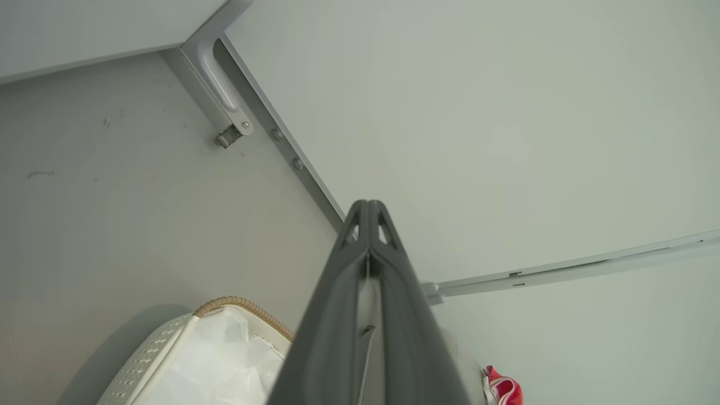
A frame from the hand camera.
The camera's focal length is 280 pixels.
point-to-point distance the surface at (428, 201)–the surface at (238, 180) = 18 inches
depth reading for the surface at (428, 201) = 28 inches
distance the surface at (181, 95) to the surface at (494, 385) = 34 inches
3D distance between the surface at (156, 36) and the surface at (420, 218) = 26 inches
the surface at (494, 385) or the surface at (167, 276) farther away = the surface at (494, 385)
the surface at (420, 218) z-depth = 29 inches
